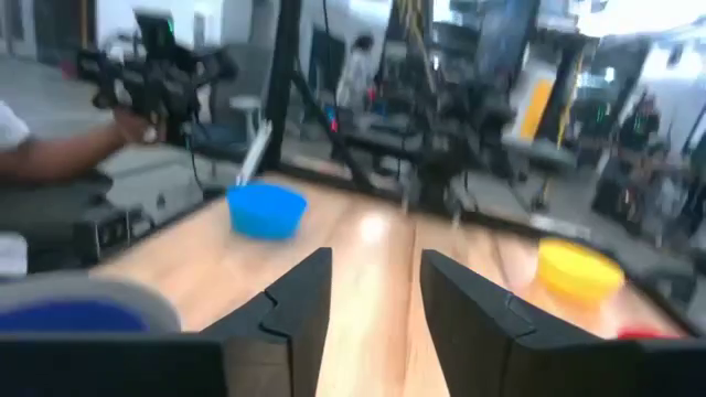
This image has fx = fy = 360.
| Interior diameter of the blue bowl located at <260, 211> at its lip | 10.4 centimeters |
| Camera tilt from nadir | 70 degrees |
